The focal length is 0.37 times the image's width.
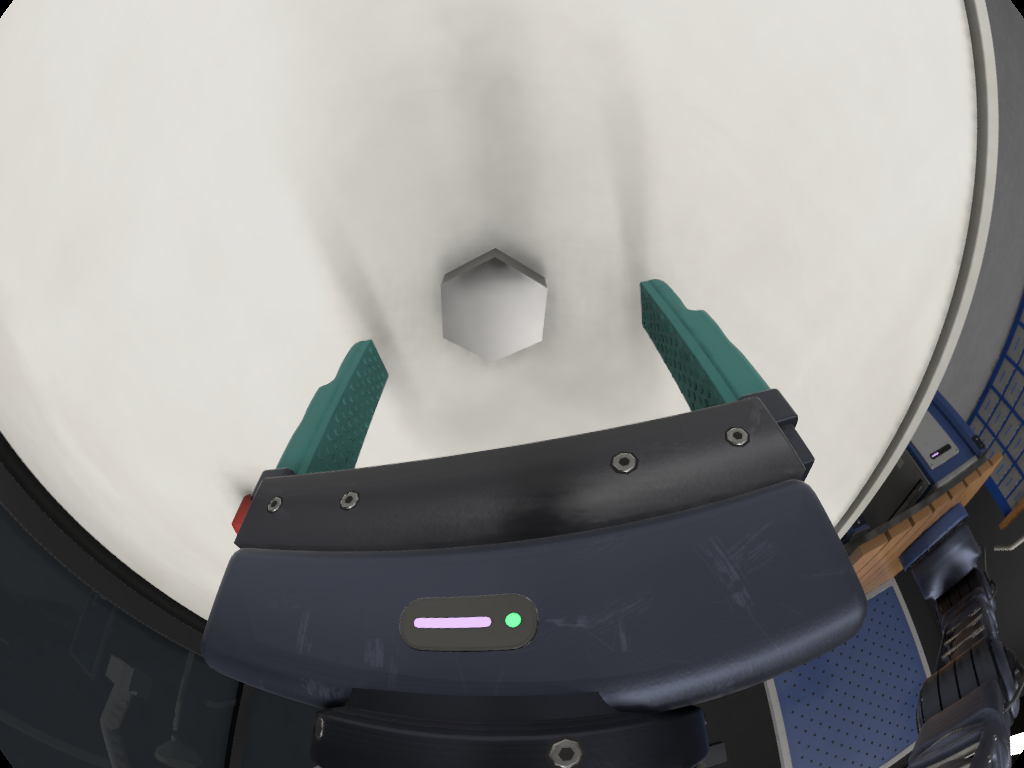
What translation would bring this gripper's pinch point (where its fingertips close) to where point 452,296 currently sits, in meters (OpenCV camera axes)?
(-0.022, -0.014, 0.000)

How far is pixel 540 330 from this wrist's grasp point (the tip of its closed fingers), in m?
0.019

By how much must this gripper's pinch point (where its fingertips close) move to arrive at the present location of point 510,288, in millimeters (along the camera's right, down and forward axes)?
(2, -17, -1)

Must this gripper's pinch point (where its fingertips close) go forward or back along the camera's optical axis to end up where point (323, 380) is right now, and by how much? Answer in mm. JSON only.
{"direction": "forward", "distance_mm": 40}

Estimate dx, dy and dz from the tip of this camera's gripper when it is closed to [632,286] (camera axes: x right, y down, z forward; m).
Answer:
(0.057, -0.022, 0.011)

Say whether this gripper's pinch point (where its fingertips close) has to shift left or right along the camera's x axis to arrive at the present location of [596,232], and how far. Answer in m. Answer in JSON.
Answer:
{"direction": "right", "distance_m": 0.038}

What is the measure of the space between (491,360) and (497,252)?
0.049 m

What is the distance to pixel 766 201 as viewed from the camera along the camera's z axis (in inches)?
5.24

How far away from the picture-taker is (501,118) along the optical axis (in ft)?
0.388

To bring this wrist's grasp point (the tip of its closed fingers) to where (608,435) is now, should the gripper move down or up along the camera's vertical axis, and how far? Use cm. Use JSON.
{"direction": "down", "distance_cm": 3.1}

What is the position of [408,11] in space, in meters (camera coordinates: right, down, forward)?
(-0.038, -0.138, 0.088)

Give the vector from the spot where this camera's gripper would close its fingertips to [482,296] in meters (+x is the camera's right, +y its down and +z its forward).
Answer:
(-0.009, -0.014, 0.001)

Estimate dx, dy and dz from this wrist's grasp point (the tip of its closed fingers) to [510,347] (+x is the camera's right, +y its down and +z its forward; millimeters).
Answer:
(2, 6, 16)

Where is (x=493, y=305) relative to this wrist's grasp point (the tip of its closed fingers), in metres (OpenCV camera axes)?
(-0.005, -0.010, 0.003)

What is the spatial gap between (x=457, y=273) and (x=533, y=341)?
1.75 inches

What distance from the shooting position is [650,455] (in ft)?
0.193

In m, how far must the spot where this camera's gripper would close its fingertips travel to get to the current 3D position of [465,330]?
0.020

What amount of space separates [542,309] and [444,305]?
0.041 m

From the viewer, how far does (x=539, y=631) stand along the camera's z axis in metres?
0.040

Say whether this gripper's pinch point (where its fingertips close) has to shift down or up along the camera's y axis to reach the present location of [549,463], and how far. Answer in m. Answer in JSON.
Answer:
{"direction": "down", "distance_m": 0.035}
